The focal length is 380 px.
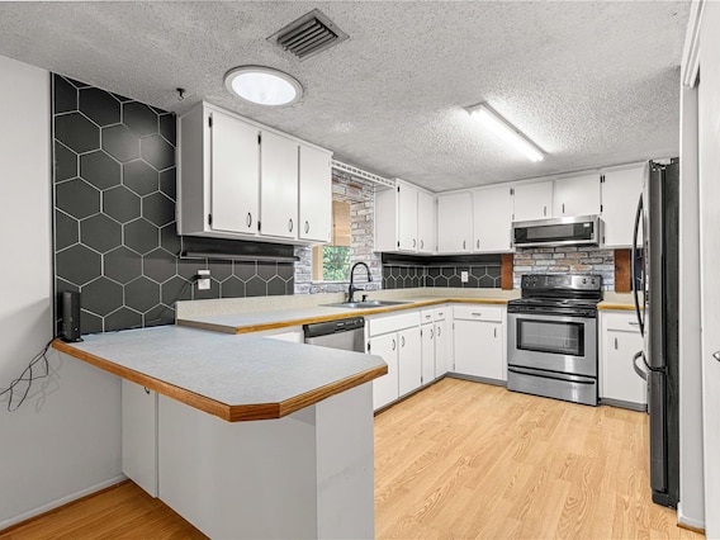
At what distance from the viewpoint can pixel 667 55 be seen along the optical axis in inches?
70.4

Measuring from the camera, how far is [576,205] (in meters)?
3.79

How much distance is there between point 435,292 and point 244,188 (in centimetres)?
324

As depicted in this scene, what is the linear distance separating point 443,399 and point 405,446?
3.43ft

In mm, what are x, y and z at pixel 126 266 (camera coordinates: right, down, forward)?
(-1373, -18, 2259)

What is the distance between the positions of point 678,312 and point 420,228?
9.07ft

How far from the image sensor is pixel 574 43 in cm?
171

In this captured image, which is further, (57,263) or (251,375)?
(57,263)

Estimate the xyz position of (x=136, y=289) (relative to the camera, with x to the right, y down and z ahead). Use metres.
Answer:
(-1.33, 0.12, 2.29)

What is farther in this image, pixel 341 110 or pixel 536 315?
pixel 536 315

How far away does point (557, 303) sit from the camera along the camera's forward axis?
11.9ft

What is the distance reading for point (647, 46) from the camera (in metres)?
1.72

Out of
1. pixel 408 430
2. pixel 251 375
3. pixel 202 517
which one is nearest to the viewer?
pixel 251 375

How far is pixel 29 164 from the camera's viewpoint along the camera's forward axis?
1.91 meters

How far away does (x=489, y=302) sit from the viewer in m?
3.98

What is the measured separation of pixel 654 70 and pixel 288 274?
2664mm

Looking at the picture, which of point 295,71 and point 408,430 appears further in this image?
point 408,430

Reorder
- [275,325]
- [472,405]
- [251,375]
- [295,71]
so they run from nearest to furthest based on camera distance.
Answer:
[251,375] → [295,71] → [275,325] → [472,405]

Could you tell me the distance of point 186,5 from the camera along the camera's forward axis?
58.2 inches

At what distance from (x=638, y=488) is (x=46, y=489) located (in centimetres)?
310

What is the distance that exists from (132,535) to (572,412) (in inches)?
125

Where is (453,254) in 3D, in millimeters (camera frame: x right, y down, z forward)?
(1149, -194, 4687)

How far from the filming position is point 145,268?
2.34m
